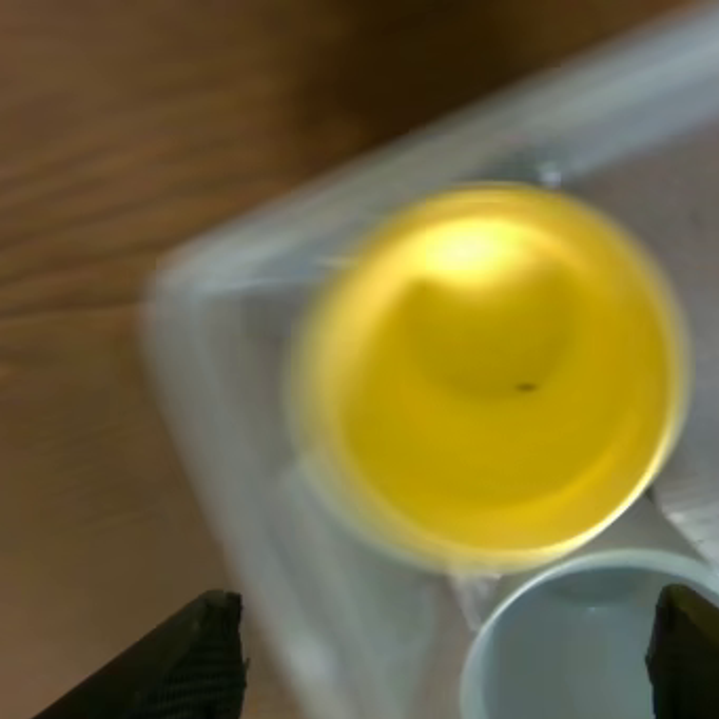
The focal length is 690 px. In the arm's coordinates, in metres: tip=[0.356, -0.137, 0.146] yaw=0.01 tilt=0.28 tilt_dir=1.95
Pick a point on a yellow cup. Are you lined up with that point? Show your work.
Yellow cup: at (490, 378)
Going straight down, the gripper lands at: (455, 484)
Gap right in the picture ≈ 0.006 m
Gap up in the picture ≈ 0.022 m
Picture right, in the arm's axes = (cos(yaw), sin(yaw)) = (cos(0.01), sin(0.01)) = (1.000, 0.010)
Picture up, in the arm's axes = (-sin(yaw), cos(yaw)) = (-0.010, 1.000)
Move = gap right × picture right + gap up × picture up = 0.006 × (1.000, 0.010) + 0.022 × (-0.010, 1.000) = (0.006, 0.022) m
Goal = tip + move = (0.356, -0.137) + (0.006, 0.022) = (0.362, -0.115) m
Length of the move = √(0.006² + 0.022²) = 0.023 m
Lined up (within 0.02 m)? 0.023 ≥ 0.02, so no
